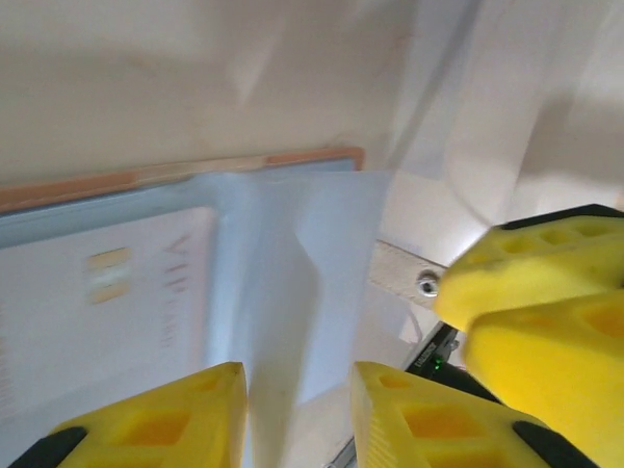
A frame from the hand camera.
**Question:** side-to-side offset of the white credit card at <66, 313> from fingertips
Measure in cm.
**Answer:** left 4.9 centimeters

